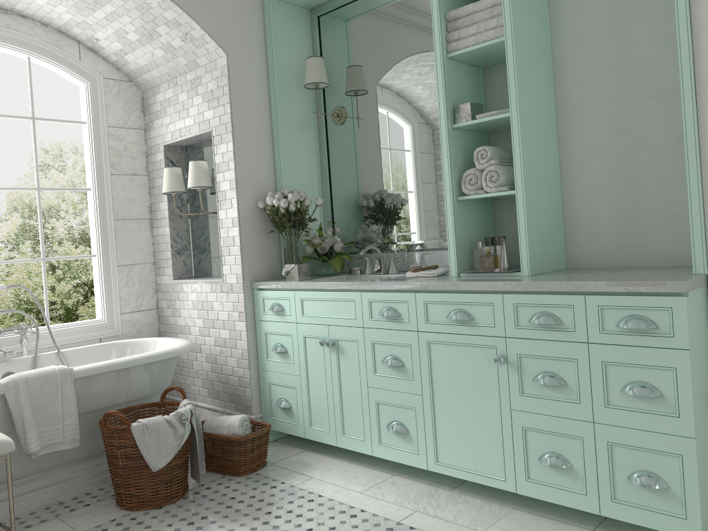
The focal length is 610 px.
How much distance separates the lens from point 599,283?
264cm

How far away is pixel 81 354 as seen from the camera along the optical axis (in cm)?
437

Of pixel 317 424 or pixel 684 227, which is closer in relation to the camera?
pixel 684 227

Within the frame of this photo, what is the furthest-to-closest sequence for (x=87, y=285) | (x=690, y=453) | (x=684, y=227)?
(x=87, y=285) → (x=684, y=227) → (x=690, y=453)

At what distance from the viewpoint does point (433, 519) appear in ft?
9.83

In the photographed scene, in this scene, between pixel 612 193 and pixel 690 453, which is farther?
pixel 612 193

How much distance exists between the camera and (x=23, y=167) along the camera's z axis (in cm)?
916

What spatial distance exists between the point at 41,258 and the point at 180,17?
2022 mm

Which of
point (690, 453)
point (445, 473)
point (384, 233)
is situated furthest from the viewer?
point (384, 233)

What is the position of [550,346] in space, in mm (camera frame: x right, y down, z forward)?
(903, 488, 2813)

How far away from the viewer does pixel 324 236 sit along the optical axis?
4425mm

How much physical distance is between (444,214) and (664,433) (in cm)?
194

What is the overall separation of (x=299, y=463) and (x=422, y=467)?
90cm

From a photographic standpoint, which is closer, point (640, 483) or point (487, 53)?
point (640, 483)

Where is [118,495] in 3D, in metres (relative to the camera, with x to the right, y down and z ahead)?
(-1.30, 1.41, 3.37)

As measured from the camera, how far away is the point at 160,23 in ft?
13.9

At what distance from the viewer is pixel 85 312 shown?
383 inches

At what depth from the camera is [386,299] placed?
348 centimetres

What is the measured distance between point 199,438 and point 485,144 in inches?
98.4

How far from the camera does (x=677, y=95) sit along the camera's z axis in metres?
3.05

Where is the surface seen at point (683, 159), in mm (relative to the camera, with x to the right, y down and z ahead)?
(1639, -400, 3048)

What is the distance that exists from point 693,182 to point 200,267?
3623 mm

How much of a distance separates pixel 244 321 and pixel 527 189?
7.12ft
